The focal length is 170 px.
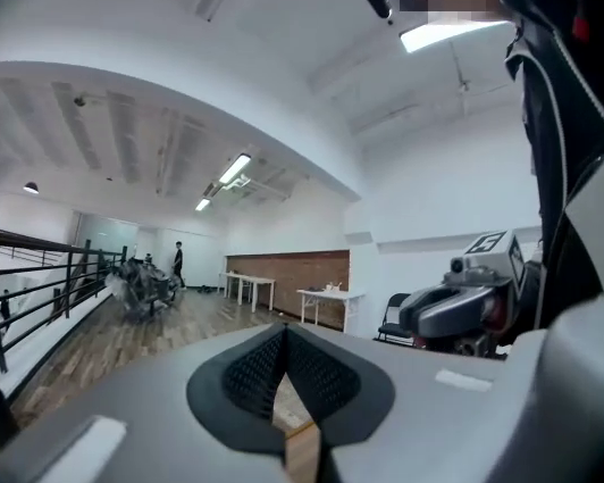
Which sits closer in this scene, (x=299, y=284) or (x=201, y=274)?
(x=299, y=284)

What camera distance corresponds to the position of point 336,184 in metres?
2.112

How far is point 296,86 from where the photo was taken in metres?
1.612

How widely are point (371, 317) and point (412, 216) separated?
4.888 ft

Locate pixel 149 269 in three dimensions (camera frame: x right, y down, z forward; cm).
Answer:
(-299.1, 57.8, 259.5)

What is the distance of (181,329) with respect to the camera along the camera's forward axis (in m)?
2.012

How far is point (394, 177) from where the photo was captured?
2.294 m

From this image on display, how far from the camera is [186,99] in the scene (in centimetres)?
82.0

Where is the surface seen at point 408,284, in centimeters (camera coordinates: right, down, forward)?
(142.4, 57.1, 210.2)

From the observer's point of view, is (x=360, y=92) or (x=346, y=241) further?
(x=346, y=241)

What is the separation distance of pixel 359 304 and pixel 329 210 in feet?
5.635

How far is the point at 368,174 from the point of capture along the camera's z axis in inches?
101.82

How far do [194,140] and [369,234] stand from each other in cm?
361.7

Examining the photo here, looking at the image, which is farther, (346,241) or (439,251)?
(346,241)

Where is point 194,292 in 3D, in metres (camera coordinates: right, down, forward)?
(-3.442, 1.685, 4.782)

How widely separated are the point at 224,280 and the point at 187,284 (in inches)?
51.35

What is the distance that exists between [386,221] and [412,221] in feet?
1.175

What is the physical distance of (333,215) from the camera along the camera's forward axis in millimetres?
3134

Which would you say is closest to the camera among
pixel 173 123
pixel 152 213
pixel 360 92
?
pixel 360 92

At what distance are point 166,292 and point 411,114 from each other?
17.059ft

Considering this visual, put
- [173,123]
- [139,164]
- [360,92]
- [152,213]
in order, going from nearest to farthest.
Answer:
[360,92] → [173,123] → [139,164] → [152,213]

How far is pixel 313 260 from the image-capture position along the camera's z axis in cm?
337.5

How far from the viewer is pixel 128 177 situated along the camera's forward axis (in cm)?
373.0
